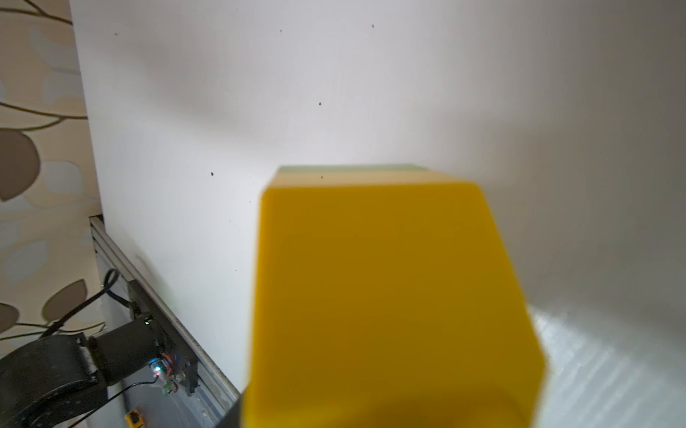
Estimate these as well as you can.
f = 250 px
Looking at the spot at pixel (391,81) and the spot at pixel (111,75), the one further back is the spot at pixel (111,75).
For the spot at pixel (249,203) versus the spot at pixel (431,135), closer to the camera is the spot at pixel (431,135).
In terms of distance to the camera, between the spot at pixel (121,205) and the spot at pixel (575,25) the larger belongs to the spot at pixel (121,205).
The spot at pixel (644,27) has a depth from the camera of 7 cm.
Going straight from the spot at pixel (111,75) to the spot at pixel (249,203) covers 24 cm.
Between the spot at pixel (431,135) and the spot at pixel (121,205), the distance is 42 cm.
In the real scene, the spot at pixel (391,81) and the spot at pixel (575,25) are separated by 6 cm, point to point.
